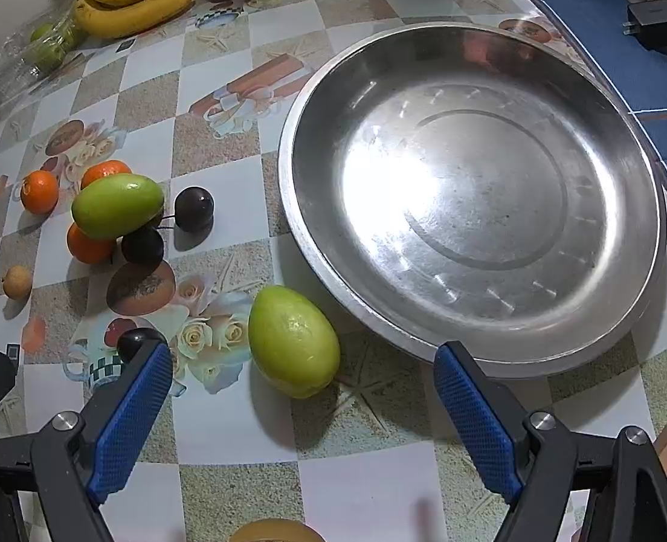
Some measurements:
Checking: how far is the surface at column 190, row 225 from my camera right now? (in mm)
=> 205
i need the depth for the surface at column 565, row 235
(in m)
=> 0.189
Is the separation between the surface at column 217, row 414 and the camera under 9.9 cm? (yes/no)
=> no
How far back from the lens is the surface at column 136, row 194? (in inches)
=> 6.9
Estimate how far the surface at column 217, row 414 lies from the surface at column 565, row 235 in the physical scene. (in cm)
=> 21.9
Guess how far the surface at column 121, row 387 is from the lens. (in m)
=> 0.082
